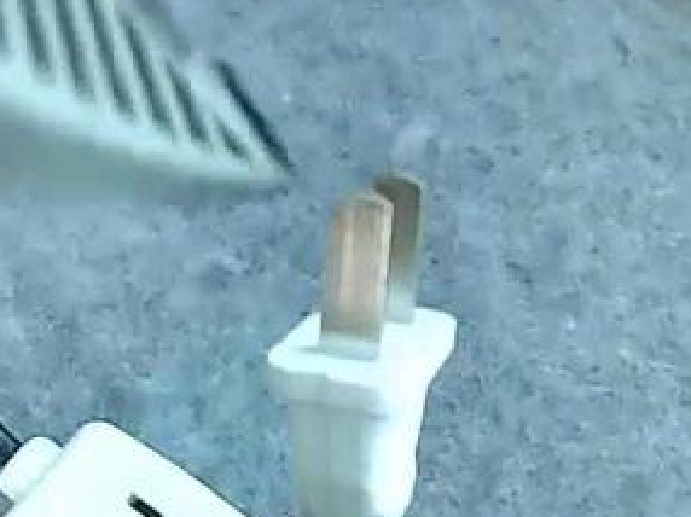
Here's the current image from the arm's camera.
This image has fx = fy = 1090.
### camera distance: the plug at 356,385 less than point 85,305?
Yep.

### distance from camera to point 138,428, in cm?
It's roughly 20 centimeters from the lens.

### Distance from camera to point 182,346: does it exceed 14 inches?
Nope.

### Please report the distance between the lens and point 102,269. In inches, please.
Roughly 8 inches.

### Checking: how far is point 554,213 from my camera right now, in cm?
It's roughly 22 centimeters from the lens.

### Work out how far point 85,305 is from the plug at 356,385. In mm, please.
My estimate is 118 millimeters.

